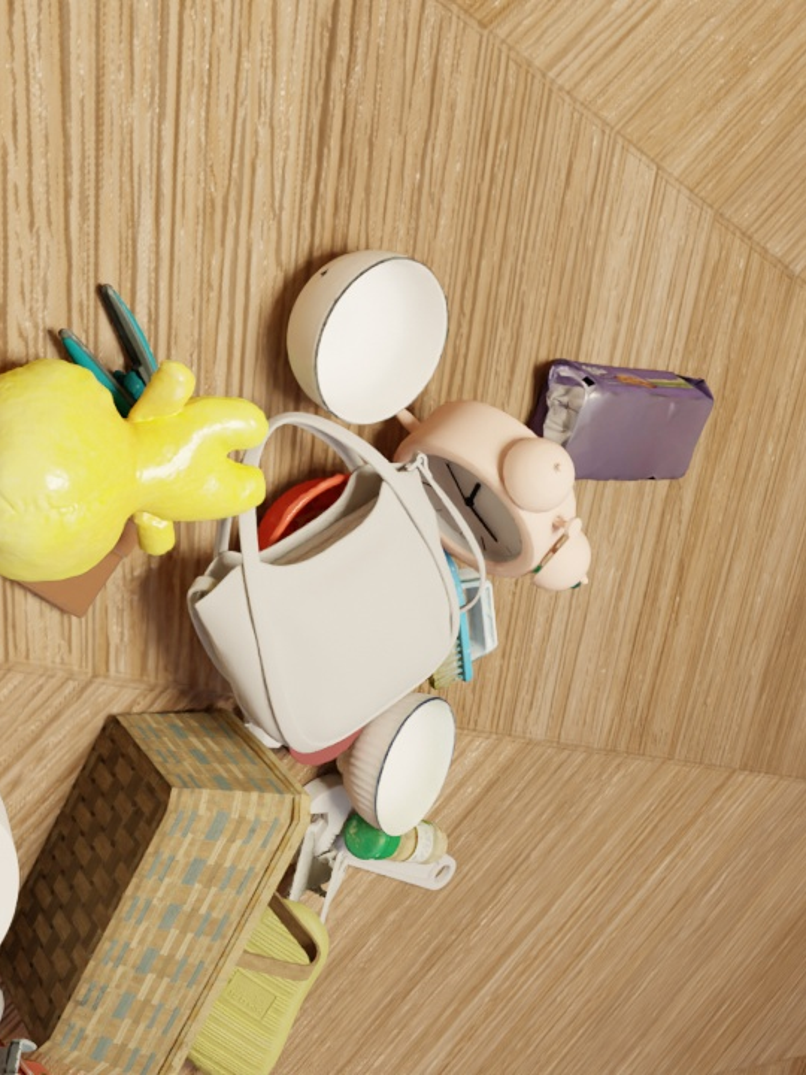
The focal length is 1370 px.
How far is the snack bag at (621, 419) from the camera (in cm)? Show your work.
Edge pixels: (531, 415), (701, 435)
True span across the view ≈ 14.3 cm
Span in pixels = √((701 − 531)² + (435 − 415)²) = 171 px
Distance = focal length × true span / span in pixels = 1370 × 14.3 / 171 = 114.6 cm
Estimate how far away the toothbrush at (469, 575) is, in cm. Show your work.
Edge pixels: (453, 574), (587, 581)
True span across the view ≈ 11.5 cm
Span in pixels = √((587 − 453)² + (581 − 574)²) = 134 px
Distance = focal length × true span / span in pixels = 1370 × 11.5 / 134 = 117.6 cm
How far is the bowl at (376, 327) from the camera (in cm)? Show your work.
Edge pixels: (364, 250), (364, 425)
True span across the view ≈ 11.6 cm
Span in pixels = 425 − 250 = 175 px
Distance = focal length × true span / span in pixels = 1370 × 11.6 / 175 = 90.8 cm
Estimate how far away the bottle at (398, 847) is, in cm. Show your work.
Edge pixels: (340, 835), (447, 846)
True span across the view ≈ 9.3 cm
Span in pixels = √((447 − 340)² + (846 − 835)²) = 108 px
Distance = focal length × true span / span in pixels = 1370 × 9.3 / 108 = 118.0 cm
